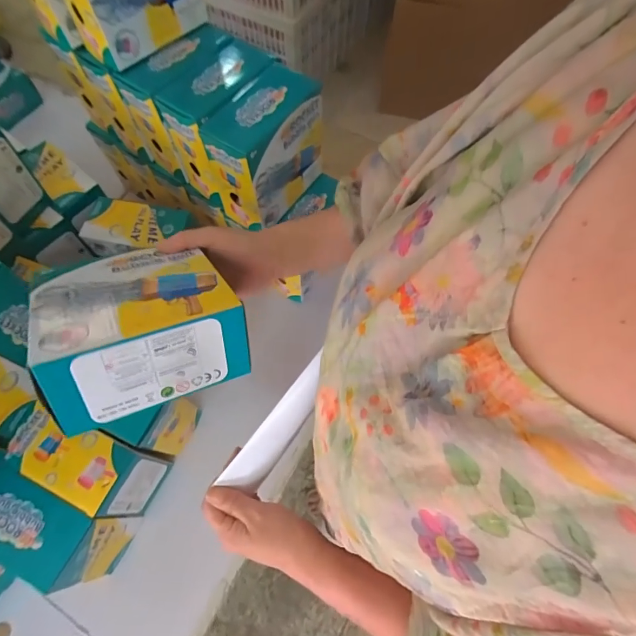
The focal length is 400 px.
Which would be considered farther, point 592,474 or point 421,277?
point 421,277

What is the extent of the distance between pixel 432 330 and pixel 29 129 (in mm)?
1334

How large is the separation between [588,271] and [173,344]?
0.28m

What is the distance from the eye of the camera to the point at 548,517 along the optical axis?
6.78 inches

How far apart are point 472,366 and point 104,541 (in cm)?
52.8

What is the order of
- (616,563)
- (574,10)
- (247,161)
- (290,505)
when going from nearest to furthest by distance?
1. (616,563)
2. (574,10)
3. (247,161)
4. (290,505)

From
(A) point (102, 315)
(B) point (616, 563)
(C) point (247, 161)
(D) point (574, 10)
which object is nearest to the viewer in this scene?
(B) point (616, 563)

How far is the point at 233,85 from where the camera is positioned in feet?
1.75

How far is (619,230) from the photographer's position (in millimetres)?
167

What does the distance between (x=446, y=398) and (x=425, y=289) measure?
0.210 feet

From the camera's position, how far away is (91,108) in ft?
2.23

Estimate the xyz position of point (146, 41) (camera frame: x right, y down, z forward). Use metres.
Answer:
(-0.236, -0.380, 0.538)

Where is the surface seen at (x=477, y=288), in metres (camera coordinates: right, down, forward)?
(0.088, -0.016, 0.224)

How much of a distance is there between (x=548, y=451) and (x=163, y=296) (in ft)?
0.99

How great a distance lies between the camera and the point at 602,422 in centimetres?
16.2

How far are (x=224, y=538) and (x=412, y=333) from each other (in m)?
0.27

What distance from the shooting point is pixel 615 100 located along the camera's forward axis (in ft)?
0.59

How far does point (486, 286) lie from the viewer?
22.0 centimetres

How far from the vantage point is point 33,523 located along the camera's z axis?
0.46m

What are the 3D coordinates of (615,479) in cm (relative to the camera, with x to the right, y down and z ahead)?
(11.2, 6.1, 15.6)

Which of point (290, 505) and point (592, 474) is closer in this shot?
point (592, 474)

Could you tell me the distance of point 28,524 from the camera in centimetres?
45.8

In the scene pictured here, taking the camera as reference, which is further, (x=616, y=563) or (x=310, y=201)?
(x=310, y=201)
